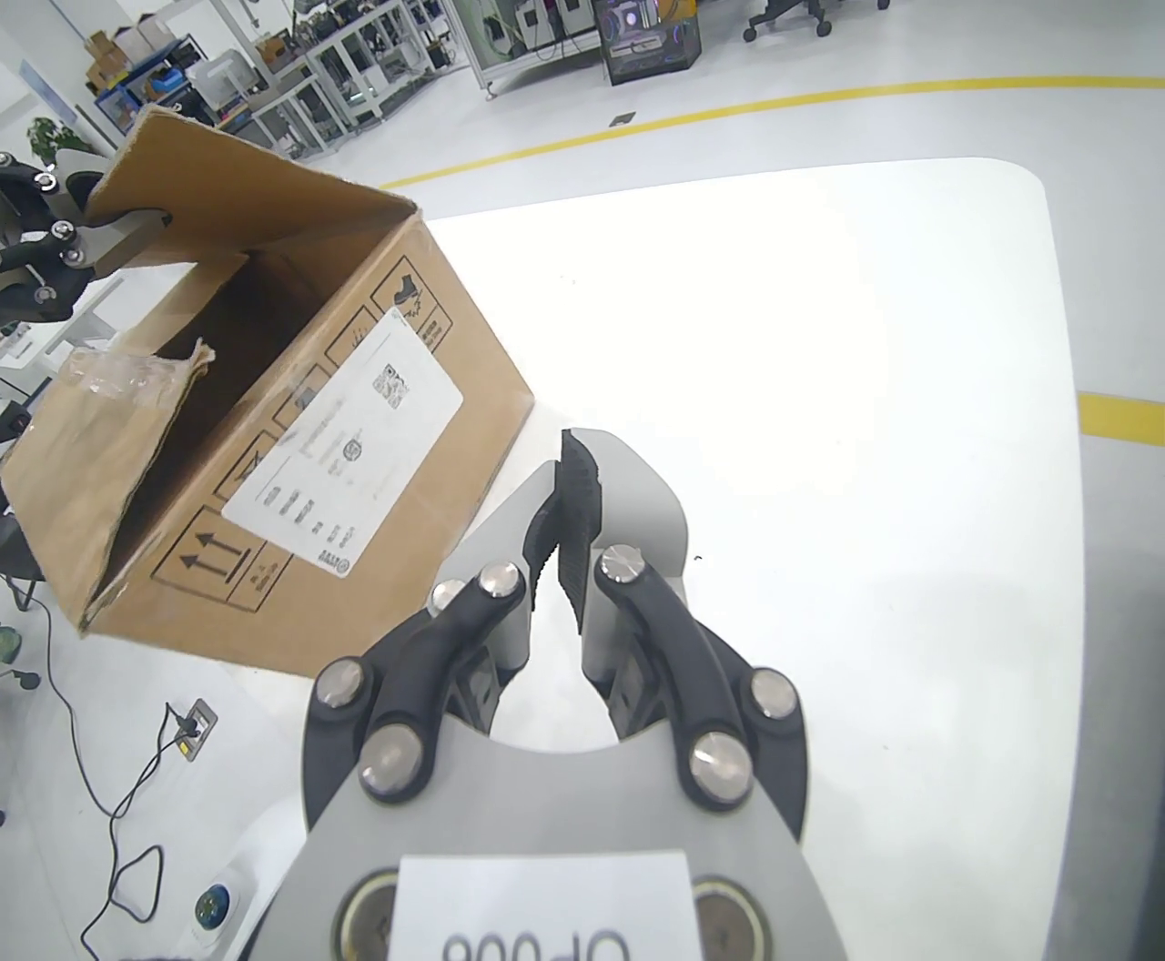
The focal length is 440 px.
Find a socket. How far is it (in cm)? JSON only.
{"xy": [204, 719], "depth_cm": 105.3}
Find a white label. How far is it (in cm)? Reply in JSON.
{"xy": [321, 491], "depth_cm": 20.6}
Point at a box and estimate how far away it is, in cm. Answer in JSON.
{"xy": [265, 575], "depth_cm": 18.9}
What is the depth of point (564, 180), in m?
1.911
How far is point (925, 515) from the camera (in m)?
0.210
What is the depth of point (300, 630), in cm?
20.8
